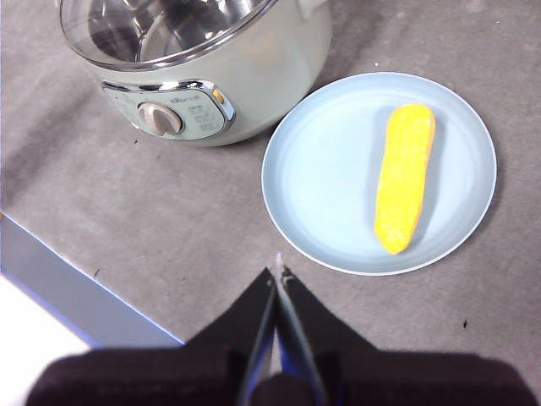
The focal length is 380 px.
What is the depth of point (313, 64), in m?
0.367
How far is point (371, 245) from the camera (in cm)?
32.8
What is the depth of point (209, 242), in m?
0.376
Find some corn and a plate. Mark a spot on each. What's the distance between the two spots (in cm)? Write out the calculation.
Corn: at (412, 123), depth ~ 32.4 cm
Plate: at (322, 161), depth ~ 37.4 cm
Offset across the image ~ 7.5 cm
Depth offset = 37.4 - 32.4 = 5.0 cm
Straight-line distance = sqrt(offset across the image**2 + depth offset**2) = sqrt(7.5**2 + 5.0**2) = 9.0 cm
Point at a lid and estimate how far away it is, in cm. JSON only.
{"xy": [119, 34], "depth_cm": 40.4}
